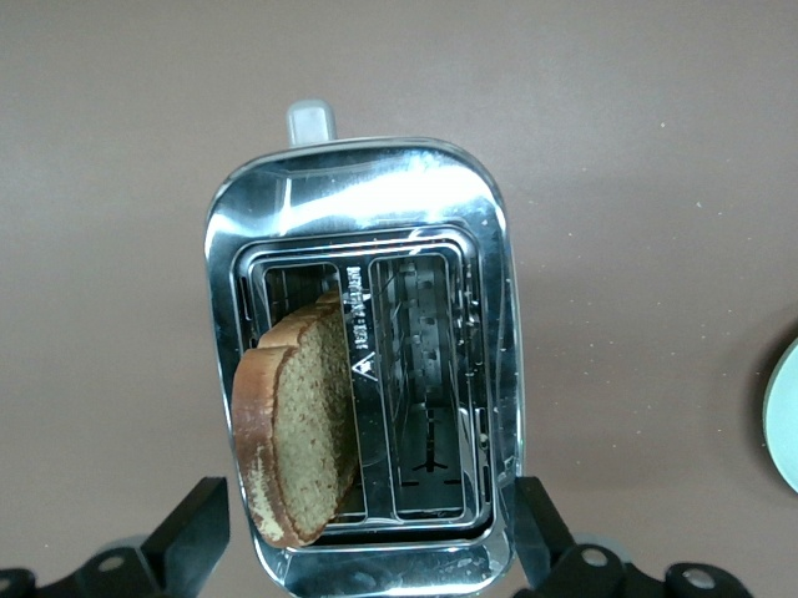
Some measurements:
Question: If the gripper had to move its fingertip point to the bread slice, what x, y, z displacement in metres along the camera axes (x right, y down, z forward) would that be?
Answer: (-0.039, -0.002, 0.054)

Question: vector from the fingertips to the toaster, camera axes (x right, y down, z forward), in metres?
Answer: (0.006, -0.101, 0.059)

